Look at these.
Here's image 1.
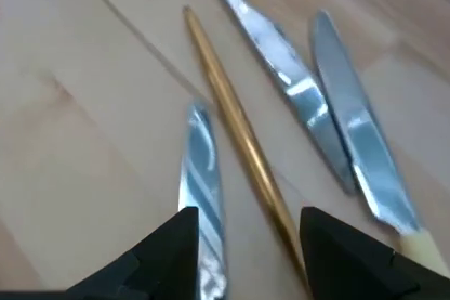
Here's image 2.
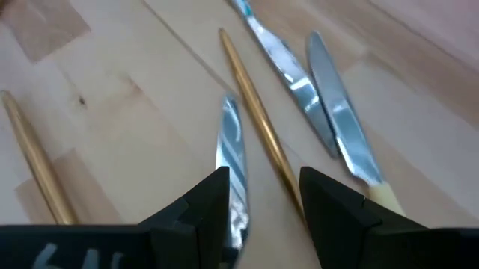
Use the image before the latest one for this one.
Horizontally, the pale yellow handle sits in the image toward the right.
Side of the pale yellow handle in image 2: right.
